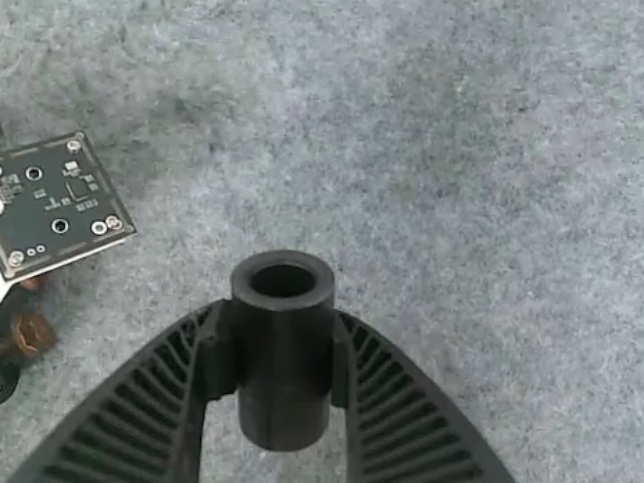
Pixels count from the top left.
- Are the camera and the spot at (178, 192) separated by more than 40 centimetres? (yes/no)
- No
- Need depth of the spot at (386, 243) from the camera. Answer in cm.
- The depth is 28.5 centimetres.
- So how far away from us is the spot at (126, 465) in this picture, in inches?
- Close to 3.4 inches.
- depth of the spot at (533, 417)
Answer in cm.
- Estimated at 27.5 centimetres.
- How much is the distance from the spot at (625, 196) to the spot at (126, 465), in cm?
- They're about 26.4 centimetres apart.
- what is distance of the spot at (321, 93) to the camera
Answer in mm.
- The camera is 293 millimetres from the spot at (321, 93).
